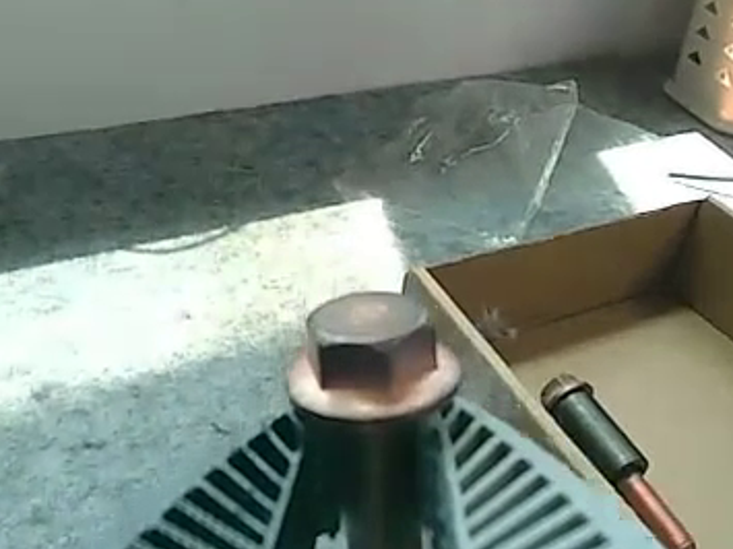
Identify the one closer to the camera: point (x=290, y=209) or point (x=118, y=450). -> That's point (x=118, y=450).
Identify the one closer to the camera: point (x=647, y=502) or point (x=46, y=186). -> That's point (x=647, y=502).
Identify the one closer to the camera: point (x=232, y=143) or point (x=422, y=473). -> That's point (x=422, y=473).
